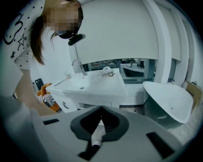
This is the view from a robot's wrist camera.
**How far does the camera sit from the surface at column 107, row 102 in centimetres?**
Roughly 28.1 centimetres.

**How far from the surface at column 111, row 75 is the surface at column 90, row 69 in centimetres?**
The distance is about 99.7 centimetres.

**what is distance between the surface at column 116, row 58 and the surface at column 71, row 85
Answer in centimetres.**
It's about 78.0 centimetres.

